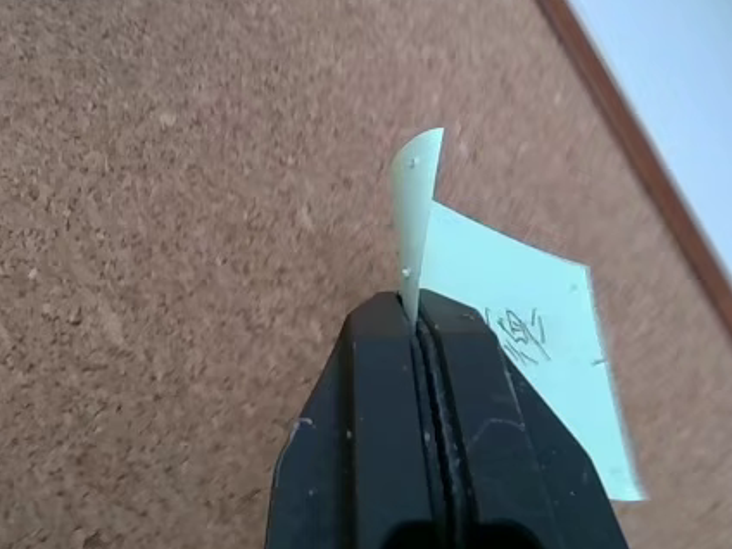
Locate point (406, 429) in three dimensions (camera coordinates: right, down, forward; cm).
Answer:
(0.4, 1.5, 6.8)

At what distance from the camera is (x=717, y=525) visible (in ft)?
0.615

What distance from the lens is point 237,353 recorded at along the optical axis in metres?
0.127

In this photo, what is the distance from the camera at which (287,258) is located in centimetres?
14.1

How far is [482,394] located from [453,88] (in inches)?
5.59

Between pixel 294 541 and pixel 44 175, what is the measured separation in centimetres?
8.9

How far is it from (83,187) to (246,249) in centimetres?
3.3

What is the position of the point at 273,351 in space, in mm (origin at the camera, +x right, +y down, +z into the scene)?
(-18, 15, 131)

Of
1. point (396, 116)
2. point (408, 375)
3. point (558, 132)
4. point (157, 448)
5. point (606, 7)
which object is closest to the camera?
point (408, 375)

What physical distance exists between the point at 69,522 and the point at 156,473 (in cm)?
1.5

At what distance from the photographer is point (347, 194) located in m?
0.157

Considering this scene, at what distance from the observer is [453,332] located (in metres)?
0.080

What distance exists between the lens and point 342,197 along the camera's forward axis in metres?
0.156

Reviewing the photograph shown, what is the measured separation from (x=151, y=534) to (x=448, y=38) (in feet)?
0.527

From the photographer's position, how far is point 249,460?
0.120 m

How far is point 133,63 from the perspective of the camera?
13.8 cm

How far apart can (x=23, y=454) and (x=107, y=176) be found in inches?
2.04

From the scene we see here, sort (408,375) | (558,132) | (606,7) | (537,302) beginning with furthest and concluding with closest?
(606,7)
(558,132)
(537,302)
(408,375)

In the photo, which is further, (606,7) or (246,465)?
(606,7)

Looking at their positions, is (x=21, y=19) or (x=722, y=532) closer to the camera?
(x=21, y=19)

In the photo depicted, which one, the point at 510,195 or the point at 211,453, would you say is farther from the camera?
the point at 510,195

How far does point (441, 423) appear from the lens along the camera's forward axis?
0.226 ft

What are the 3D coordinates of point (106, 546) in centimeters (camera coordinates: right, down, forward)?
(-4.0, 4.1, 10.2)
